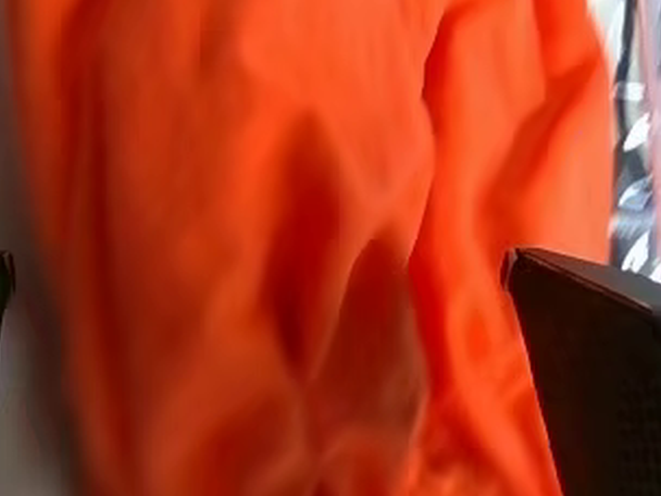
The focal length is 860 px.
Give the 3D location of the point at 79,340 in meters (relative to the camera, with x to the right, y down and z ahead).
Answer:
(-0.026, 0.010, 0.087)

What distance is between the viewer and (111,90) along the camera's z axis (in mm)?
84

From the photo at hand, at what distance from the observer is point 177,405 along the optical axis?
86 millimetres

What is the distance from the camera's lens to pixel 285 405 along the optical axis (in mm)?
93

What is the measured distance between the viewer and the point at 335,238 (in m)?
0.095

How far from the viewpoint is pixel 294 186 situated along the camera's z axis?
3.64 inches

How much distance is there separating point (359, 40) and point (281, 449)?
0.157 feet

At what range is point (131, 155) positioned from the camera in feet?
0.275

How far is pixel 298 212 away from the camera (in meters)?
0.093

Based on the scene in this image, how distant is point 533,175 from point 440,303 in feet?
0.154

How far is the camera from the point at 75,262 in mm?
86

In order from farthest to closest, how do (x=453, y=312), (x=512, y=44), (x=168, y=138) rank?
(x=512, y=44) > (x=453, y=312) > (x=168, y=138)

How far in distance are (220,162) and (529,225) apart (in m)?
0.078

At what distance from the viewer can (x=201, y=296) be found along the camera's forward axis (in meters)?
0.086

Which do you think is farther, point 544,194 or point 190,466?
point 544,194

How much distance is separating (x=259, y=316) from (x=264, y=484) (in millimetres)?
18

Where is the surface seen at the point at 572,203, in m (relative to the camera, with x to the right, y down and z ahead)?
(0.044, -0.008, 0.167)

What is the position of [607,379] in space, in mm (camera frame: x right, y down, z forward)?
(26, 12, 87)

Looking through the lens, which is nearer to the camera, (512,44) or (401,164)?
(401,164)

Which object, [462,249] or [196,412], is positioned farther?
[462,249]

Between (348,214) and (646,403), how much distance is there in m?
0.034

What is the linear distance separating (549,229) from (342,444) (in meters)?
0.070

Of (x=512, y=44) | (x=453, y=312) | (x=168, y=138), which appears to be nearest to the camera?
(x=168, y=138)
